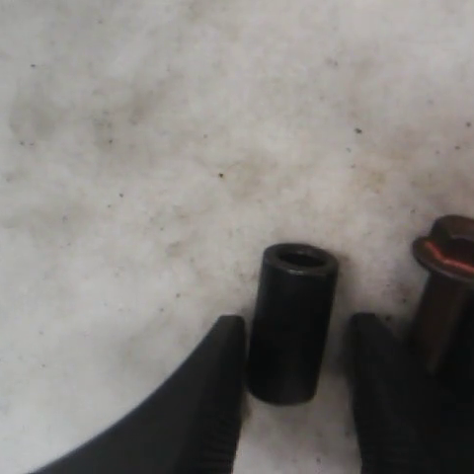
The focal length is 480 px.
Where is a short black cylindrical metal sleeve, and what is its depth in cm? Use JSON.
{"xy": [295, 295], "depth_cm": 10.2}
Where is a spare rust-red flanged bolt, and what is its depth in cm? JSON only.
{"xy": [458, 258], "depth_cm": 9.5}
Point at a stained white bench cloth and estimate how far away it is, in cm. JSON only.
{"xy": [131, 149], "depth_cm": 11.6}
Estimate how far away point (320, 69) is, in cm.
10.4
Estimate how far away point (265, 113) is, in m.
0.109
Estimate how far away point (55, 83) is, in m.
0.114
